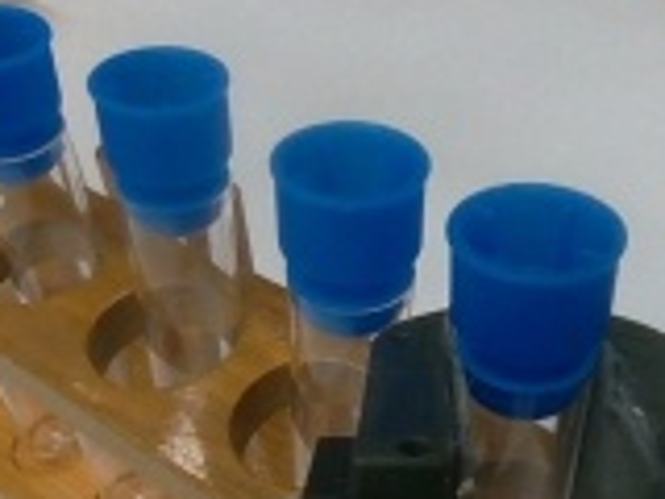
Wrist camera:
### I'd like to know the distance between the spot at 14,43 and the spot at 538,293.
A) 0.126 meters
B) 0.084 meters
B

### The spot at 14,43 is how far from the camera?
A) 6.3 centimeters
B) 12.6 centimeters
B

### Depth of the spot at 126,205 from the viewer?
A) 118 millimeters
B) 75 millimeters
A

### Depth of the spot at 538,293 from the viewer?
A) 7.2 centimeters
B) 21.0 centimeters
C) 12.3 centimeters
A

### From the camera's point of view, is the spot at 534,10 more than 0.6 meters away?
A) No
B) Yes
A

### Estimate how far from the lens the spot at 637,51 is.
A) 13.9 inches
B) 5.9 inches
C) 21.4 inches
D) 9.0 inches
A

